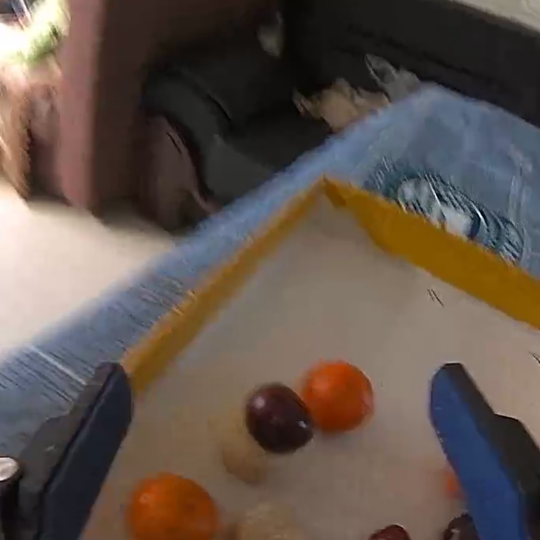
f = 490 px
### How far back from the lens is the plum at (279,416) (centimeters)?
17

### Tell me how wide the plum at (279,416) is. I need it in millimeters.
24

